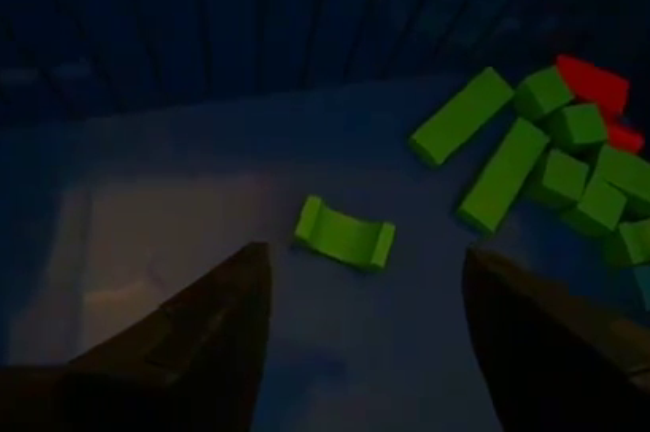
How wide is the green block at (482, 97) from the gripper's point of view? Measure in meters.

0.029 meters

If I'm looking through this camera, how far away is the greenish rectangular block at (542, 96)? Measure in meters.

0.372 meters

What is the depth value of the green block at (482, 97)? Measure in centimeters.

37.8 centimeters

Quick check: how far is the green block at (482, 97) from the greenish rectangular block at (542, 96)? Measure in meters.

0.043 meters

